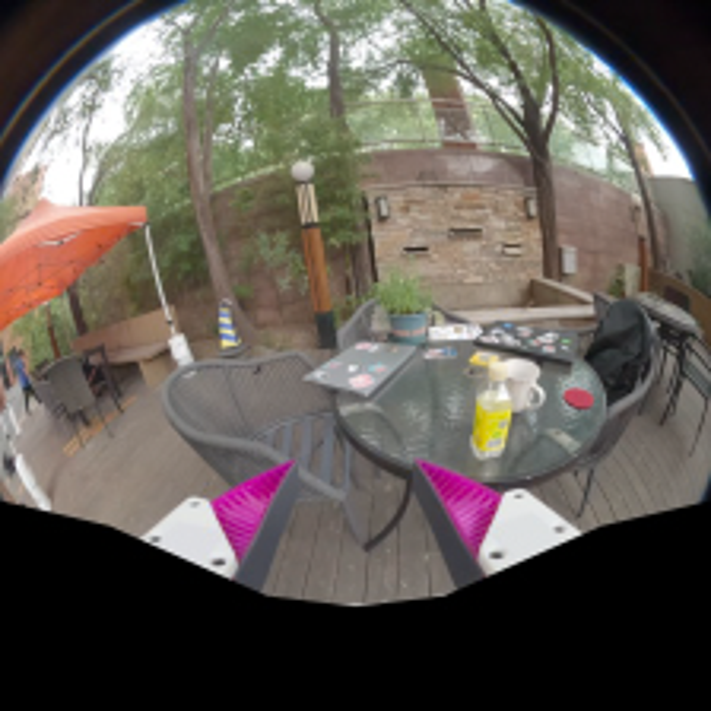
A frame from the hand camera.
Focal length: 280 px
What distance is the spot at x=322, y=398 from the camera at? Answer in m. 1.26
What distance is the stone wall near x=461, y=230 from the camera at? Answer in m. 3.19
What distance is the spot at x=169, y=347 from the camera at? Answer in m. 2.65
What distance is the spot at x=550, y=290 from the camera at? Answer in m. 2.67
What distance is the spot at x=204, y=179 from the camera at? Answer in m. 2.40
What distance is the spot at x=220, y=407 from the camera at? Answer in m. 1.01
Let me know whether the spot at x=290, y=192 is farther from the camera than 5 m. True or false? False
